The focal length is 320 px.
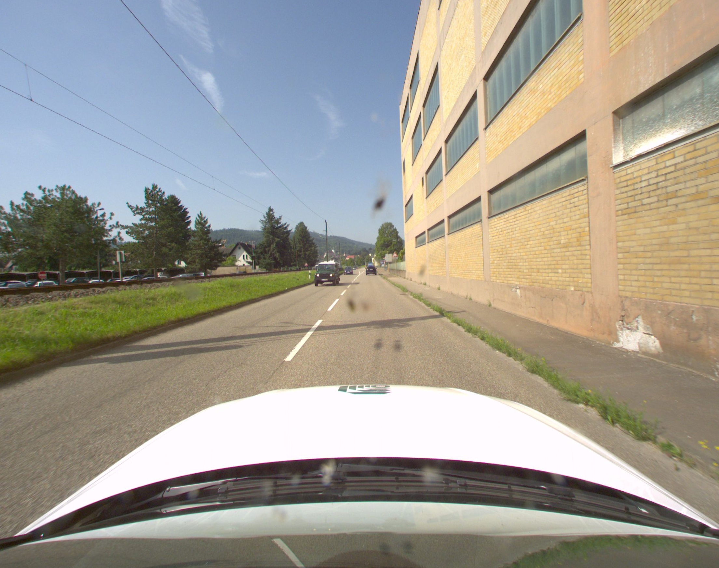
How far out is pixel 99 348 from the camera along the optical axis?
6113mm

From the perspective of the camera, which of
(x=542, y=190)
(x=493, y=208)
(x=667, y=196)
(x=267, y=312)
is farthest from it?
(x=267, y=312)

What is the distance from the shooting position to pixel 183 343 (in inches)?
263

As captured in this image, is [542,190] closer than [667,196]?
No

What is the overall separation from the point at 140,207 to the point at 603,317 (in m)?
44.4

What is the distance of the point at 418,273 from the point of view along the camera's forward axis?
83.2 feet

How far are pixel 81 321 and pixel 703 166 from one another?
35.4 feet

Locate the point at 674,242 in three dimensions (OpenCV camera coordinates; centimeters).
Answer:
(411, -54, 409)

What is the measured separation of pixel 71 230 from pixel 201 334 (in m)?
25.5

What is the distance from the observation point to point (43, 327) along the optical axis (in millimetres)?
6273

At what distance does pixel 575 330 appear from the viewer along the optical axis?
622cm

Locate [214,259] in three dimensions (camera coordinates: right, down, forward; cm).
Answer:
(-2302, -399, 4991)

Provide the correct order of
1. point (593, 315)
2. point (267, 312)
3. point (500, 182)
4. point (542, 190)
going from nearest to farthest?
point (593, 315) < point (542, 190) < point (500, 182) < point (267, 312)

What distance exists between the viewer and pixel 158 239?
40244mm

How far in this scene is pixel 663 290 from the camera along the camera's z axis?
4.32 meters

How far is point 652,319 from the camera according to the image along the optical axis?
4.52 metres

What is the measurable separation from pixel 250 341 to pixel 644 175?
7303 millimetres

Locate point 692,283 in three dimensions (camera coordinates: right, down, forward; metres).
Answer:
(4.14, -0.02, 3.92)

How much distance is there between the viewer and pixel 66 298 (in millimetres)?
9276

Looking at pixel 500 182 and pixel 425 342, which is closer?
pixel 425 342

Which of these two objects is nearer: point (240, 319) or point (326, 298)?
point (240, 319)

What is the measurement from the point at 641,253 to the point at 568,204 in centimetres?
189

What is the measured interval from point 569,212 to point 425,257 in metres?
15.7
